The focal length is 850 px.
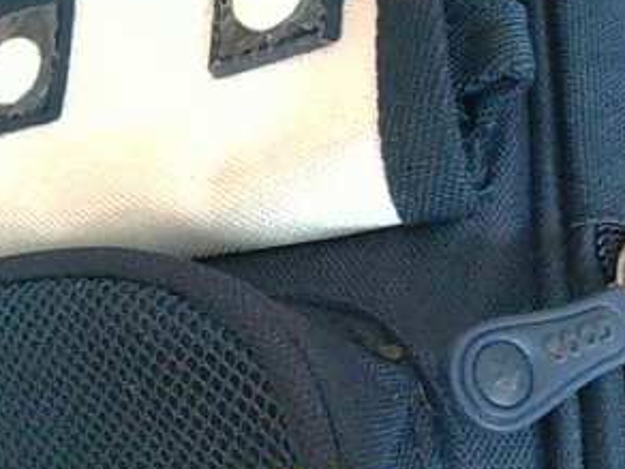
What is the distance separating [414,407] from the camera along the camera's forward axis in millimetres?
124

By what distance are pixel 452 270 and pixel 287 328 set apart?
0.03 m

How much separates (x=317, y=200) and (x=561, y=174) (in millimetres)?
38

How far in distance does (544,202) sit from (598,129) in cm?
1.4

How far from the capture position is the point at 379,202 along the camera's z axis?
4.81 inches

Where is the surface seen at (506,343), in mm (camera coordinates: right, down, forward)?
(26, 14, 112)

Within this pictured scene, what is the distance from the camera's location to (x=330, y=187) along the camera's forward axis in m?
0.12

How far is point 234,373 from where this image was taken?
108 mm

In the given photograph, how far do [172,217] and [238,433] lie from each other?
0.126 ft

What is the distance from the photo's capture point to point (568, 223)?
0.13 meters

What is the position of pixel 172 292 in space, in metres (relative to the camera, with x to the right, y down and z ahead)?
(-0.019, 0.008, 0.113)

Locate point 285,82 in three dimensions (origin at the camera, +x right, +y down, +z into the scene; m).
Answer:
(-0.004, -0.023, 0.129)

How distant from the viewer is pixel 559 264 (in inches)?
5.01

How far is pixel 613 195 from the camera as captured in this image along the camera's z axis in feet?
0.41

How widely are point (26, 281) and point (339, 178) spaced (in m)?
0.05

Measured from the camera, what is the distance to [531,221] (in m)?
0.13

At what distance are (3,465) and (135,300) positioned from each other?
32mm

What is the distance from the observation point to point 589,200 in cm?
12.6
